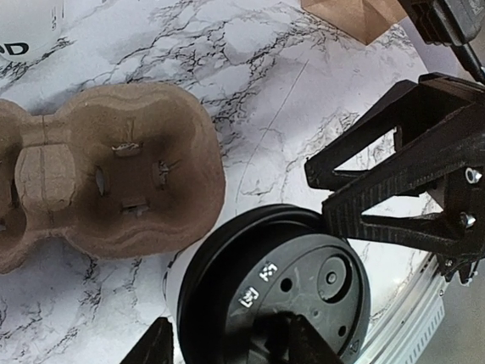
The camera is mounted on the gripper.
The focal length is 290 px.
[request] Suppose a laser rangefinder on the camera measures both. Which reflection returns later, the lidless white cup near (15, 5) or the brown cardboard cup carrier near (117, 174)?
A) the lidless white cup
B) the brown cardboard cup carrier
[reply] B) the brown cardboard cup carrier
[request] If you average the pixel positions of the brown cardboard cup carrier and the lidless white cup, is the result to the right or left of the brown cardboard cup carrier?
A) right
B) left
[reply] B) left
[request] If the brown cardboard cup carrier started tipping sideways toward the lidless white cup, which side of the brown cardboard cup carrier, right or left as the camera sees it, would need a brace?
A) left
B) right
[reply] A) left
[request] Turn the image a quarter turn counterclockwise. Which of the brown cardboard cup carrier or the lidless white cup would then be further left?
A) the lidless white cup
B) the brown cardboard cup carrier
[reply] A) the lidless white cup
[request] Which of the brown cardboard cup carrier or the lidless white cup survives longer if the picture is cropped downward from its top?
A) the brown cardboard cup carrier
B) the lidless white cup
[reply] A) the brown cardboard cup carrier
